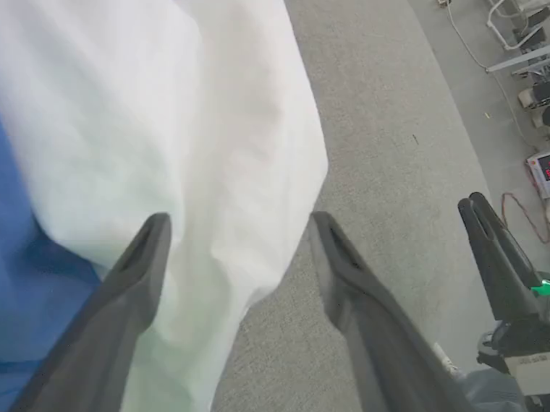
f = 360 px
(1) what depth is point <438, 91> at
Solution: 53.1 centimetres
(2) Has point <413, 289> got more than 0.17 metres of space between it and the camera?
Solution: Yep
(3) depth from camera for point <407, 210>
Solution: 37.1 centimetres
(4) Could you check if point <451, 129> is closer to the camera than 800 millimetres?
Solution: Yep
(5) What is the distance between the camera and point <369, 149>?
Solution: 34.8 centimetres
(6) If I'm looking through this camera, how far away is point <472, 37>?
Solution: 215.7 centimetres
